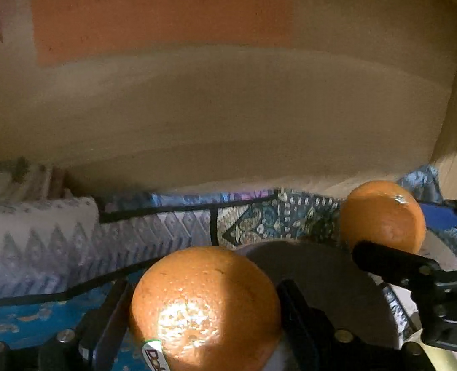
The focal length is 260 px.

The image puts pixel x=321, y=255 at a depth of 9.6 inches.
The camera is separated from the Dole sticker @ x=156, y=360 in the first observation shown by 2.9 inches.
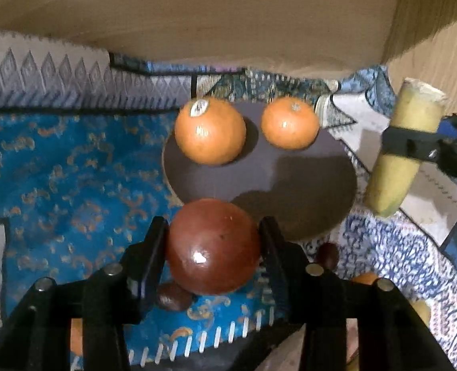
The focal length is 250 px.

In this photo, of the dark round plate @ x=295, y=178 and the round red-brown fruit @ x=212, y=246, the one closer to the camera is the round red-brown fruit.
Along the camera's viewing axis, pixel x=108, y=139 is 8.5 inches out.
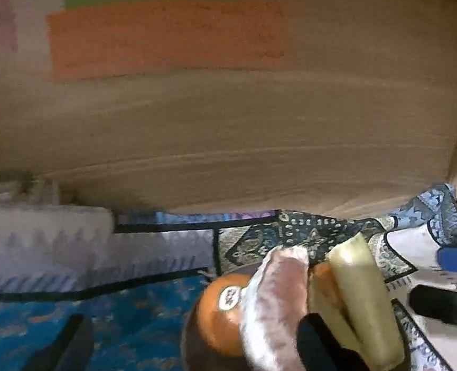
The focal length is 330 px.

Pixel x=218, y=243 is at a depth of 12.9 inches.
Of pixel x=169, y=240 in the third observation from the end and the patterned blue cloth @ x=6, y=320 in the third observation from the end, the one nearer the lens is the patterned blue cloth @ x=6, y=320 in the third observation from the end.
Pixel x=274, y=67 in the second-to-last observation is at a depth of 13.1 inches.
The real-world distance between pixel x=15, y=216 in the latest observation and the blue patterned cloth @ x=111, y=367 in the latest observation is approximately 5.6 inches.
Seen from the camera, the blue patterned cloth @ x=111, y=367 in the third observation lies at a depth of 8.3 inches.
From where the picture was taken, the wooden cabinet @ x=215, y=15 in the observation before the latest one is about 9.7 inches away.
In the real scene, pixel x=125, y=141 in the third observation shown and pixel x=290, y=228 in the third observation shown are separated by 8.0 inches, point to point.
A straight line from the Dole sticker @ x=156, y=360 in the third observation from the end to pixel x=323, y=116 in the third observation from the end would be 10.1 inches long.
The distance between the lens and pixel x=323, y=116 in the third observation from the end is 10.0 inches.
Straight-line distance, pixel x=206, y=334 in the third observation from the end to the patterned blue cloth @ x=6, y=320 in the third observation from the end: 5.6 inches.
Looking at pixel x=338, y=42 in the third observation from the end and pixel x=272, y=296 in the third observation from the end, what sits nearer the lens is pixel x=272, y=296 in the third observation from the end.
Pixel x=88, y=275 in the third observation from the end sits 6.1 inches from the camera.
